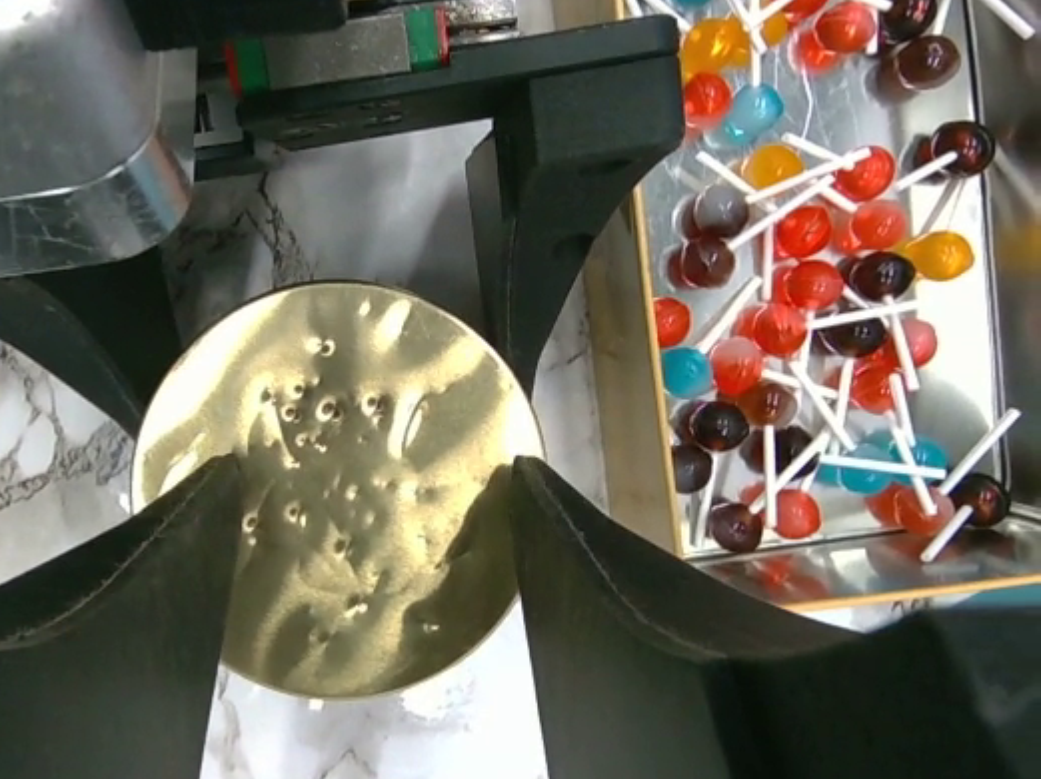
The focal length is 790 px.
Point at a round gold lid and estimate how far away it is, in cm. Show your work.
Position in the image: (372, 418)
Edge pixels: (249, 305), (451, 663)
Apparent size = √((451 − 249)² + (663 − 305)²) = 411 px
Actual size ≈ 8.0 cm
Distance from the camera = focal length × actual size ÷ apparent size = 790 × 8.0 ÷ 411 = 15.4 cm
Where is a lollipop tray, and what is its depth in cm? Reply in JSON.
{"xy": [986, 368], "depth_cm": 22.4}
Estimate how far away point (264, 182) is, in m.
0.22
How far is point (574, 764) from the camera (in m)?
0.10
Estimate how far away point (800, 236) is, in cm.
21.0
